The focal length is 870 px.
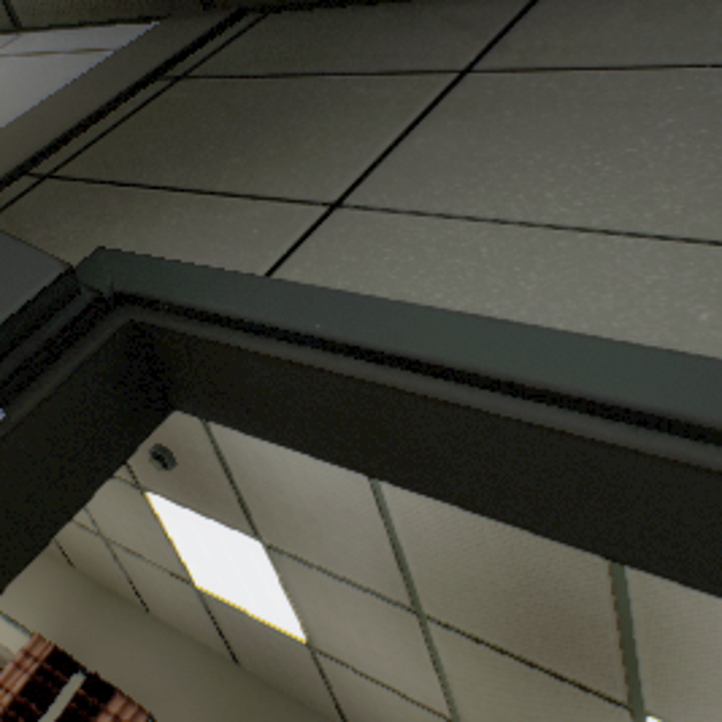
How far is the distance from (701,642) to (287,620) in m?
2.79

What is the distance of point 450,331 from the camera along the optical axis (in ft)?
3.59

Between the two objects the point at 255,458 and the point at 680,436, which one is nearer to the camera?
the point at 680,436

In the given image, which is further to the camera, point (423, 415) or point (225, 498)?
point (225, 498)

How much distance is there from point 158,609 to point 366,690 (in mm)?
2244

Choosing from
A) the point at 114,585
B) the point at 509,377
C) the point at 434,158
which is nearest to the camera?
the point at 509,377

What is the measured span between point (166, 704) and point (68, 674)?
2.83 feet

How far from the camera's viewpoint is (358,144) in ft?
5.23

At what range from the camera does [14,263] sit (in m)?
1.29

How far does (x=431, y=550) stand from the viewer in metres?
3.91

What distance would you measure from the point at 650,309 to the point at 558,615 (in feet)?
9.33

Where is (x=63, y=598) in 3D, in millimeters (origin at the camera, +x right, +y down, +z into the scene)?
(-2645, 2065, 7545)

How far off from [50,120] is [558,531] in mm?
1645

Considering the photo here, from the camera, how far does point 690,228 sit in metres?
1.17

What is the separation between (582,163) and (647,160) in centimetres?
9

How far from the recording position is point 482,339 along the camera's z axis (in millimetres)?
1067

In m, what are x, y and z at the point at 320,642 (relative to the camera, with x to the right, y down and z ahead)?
(-0.28, 1.65, 5.40)

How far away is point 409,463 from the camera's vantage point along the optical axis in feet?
3.83

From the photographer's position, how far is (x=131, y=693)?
265 inches

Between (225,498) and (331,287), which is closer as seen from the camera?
(331,287)

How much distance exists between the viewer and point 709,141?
1.32 meters

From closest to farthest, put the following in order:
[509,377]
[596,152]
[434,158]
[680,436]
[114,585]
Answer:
[680,436], [509,377], [596,152], [434,158], [114,585]

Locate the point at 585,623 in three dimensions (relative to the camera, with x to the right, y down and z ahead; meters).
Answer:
(0.83, 0.99, 3.62)
